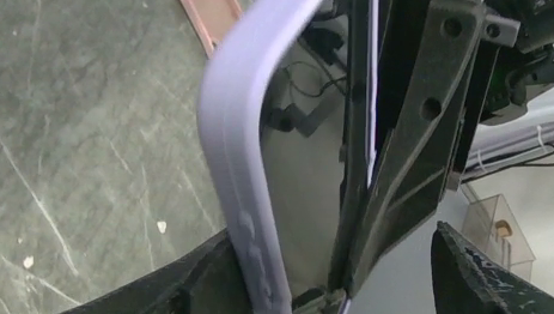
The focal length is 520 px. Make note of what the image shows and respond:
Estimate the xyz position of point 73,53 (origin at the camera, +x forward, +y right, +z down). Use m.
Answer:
(0.453, -0.162, -0.084)

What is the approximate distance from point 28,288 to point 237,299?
0.948 feet

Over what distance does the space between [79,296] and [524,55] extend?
346 millimetres

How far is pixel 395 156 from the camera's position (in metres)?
0.20

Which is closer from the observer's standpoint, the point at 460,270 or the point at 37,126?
the point at 460,270

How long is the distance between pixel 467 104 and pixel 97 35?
0.35 meters

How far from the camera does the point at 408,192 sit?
21.7 centimetres

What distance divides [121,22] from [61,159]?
0.498 ft

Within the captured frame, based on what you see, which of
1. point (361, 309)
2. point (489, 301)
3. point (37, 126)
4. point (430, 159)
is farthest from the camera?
point (361, 309)

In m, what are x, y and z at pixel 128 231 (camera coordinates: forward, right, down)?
(0.431, -0.114, 0.059)

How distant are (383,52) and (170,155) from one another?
0.30 m

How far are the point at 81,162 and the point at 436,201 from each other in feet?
0.95

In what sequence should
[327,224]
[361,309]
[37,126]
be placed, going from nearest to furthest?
[327,224], [37,126], [361,309]

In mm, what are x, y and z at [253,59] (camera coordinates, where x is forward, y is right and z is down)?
(94, -4, -17)

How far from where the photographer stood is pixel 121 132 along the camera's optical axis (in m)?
0.46

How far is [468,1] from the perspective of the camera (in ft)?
0.65

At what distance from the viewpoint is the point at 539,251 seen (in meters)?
1.14

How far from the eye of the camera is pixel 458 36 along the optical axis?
19.6 cm

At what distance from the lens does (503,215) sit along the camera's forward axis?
0.94 metres

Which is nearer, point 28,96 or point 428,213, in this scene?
point 428,213

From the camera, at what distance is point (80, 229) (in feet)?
1.33

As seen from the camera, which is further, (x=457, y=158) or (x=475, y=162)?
(x=475, y=162)

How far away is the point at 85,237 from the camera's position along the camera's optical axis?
1.329 ft
